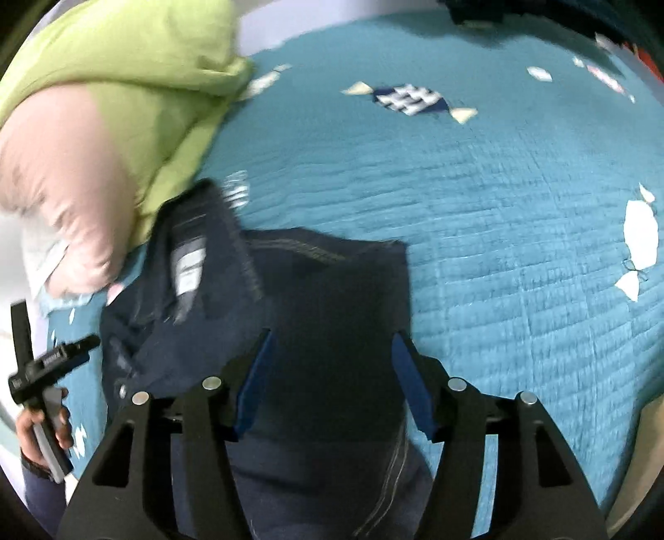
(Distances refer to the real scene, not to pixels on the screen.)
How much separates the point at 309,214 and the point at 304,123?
0.142 m

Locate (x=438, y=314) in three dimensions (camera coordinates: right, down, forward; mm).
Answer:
(72, 30, 163)

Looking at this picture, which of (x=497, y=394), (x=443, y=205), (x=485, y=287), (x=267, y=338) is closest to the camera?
(x=267, y=338)

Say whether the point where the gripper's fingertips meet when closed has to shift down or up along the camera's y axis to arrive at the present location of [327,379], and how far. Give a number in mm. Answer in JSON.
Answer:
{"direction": "down", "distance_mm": 36}

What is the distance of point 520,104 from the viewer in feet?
0.638

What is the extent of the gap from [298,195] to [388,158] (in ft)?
0.302

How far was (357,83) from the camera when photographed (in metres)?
0.281

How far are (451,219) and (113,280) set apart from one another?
41.6 cm

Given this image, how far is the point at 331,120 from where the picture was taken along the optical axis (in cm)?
26.5

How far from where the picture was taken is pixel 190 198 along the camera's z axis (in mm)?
252

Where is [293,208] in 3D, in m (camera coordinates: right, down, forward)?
(-0.036, -0.057, 0.233)

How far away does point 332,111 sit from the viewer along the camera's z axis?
0.889ft

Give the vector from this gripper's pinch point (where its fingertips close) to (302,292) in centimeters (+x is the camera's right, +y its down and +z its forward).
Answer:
(-2.3, -2.0, 6.0)

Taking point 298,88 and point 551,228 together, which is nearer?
point 551,228

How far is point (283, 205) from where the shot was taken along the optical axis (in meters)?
0.238

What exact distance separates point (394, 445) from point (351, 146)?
0.859ft

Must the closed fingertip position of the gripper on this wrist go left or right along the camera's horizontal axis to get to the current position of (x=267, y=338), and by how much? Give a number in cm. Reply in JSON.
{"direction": "left", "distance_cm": 2.9}

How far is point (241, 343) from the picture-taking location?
0.619 ft

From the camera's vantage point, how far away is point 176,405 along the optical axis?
0.067 meters

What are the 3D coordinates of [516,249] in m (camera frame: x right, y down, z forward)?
(0.139, -0.016, 0.157)

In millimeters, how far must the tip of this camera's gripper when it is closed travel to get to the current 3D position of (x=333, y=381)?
47

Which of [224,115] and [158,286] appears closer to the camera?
[158,286]

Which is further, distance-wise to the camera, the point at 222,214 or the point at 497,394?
the point at 222,214

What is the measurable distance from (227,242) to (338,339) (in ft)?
0.444

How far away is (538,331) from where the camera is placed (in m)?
0.134

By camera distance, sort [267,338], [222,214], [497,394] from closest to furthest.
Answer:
[267,338] → [497,394] → [222,214]
